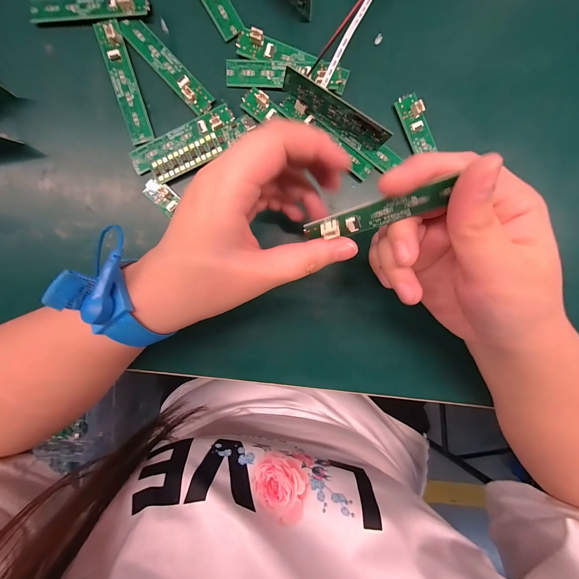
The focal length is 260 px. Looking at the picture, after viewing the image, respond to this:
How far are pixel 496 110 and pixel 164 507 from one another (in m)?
0.362

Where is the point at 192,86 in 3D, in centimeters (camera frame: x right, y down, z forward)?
(-7.2, -15.0, 18.9)

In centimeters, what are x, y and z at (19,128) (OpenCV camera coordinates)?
(-20.7, -12.4, 19.7)

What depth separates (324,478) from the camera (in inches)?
7.01

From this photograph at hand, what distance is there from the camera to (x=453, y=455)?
82.9 cm

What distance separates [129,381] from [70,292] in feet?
1.369

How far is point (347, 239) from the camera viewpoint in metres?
0.133

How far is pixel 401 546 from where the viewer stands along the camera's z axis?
14.8 centimetres

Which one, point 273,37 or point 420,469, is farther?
point 420,469

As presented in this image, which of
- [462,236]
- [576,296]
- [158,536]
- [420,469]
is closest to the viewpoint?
[462,236]

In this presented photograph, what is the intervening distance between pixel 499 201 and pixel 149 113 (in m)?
0.235

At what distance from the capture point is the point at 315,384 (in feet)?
0.760

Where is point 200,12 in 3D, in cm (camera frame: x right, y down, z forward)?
(-6.6, -20.5, 18.9)

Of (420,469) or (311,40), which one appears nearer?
(311,40)

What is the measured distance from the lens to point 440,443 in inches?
33.68

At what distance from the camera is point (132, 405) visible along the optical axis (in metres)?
0.468

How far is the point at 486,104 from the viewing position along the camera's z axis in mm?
201

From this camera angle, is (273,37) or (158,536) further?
(273,37)

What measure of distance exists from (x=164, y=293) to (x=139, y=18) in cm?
20.7

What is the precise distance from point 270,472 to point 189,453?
0.058 meters

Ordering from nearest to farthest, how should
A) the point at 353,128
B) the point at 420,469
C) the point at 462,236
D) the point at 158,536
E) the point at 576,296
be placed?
1. the point at 462,236
2. the point at 158,536
3. the point at 353,128
4. the point at 576,296
5. the point at 420,469

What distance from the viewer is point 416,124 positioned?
19.8 centimetres
